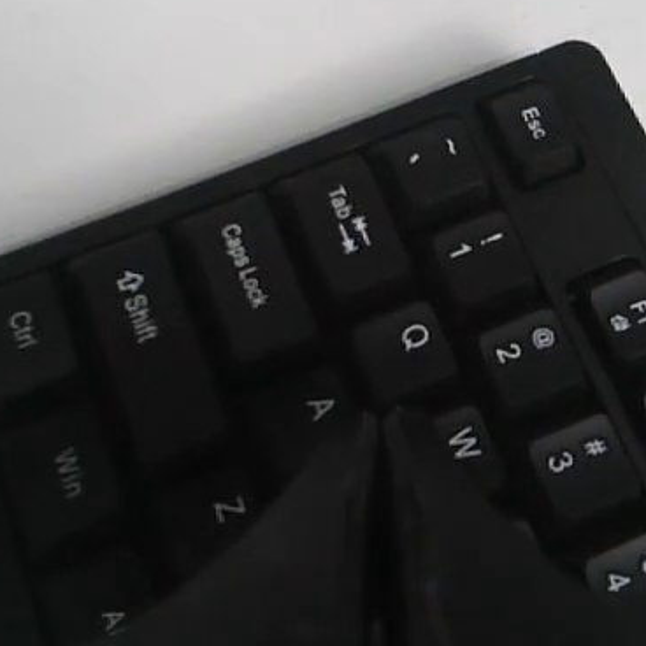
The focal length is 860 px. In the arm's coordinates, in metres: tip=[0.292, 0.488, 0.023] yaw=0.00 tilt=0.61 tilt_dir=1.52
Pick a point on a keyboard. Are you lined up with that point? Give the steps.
Keyboard: pixel (483, 257)
Spot straight below the gripper: (365, 514)
Gap right in the image ~ 0.019 m
Gap up in the image ~ 0.042 m
Image right, in the arm's axes = (cos(yaw), sin(yaw)) = (cos(0.00), sin(0.00)) = (1.000, 0.000)
Image up, in the arm's axes = (-sin(yaw), cos(yaw)) = (0.000, 1.000)
Move = gap right * image right + gap up * image up = 0.019 * (1.000, 0.000) + 0.042 * (0.000, 1.000) = (0.019, 0.042) m
Goal = tip + move = (0.292, 0.488) + (0.019, 0.042) = (0.311, 0.530) m
Distance to move = sqrt(0.019**2 + 0.042**2) = 0.046 m
Lined up (within 0.02 m)? 0.046 >= 0.02, so no
